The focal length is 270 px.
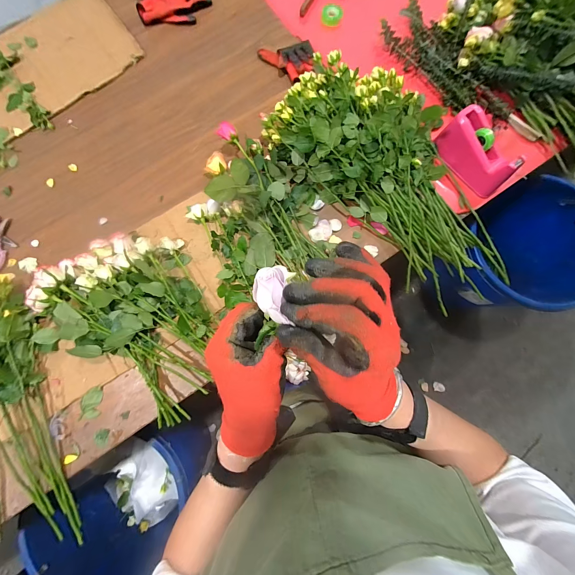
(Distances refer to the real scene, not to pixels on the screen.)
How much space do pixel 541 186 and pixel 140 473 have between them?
185.0cm

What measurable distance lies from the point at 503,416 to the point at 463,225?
3.774 feet

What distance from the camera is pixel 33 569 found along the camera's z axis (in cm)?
77.7

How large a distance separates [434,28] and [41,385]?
4.578ft

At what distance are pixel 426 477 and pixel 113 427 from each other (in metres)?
0.66

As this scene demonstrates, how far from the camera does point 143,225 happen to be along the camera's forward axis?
2.279 ft

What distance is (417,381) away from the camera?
1.35 metres

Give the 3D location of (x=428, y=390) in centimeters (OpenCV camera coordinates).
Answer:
(69.7, 51.0, 131.7)

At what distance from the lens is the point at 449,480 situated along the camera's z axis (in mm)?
237

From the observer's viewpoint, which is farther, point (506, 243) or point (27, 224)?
point (506, 243)

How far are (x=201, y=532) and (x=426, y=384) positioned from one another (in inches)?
52.04

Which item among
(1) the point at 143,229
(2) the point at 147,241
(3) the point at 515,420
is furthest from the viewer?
(3) the point at 515,420

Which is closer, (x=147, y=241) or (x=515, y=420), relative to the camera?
(x=147, y=241)

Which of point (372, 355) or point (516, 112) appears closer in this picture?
point (372, 355)

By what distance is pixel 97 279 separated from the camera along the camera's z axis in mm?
594

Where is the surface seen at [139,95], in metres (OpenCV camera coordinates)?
(-0.419, -0.544, 0.756)

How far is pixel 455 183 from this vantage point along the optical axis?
70.0 centimetres

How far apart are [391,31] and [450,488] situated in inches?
41.76

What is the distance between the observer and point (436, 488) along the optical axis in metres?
0.23

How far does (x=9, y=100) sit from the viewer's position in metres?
0.74

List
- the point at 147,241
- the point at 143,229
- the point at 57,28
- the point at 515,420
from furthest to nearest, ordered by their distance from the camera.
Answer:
the point at 515,420, the point at 57,28, the point at 143,229, the point at 147,241

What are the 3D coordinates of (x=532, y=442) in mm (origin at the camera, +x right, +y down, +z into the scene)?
(1158, 731, 1258)

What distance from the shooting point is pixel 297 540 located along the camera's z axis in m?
0.22
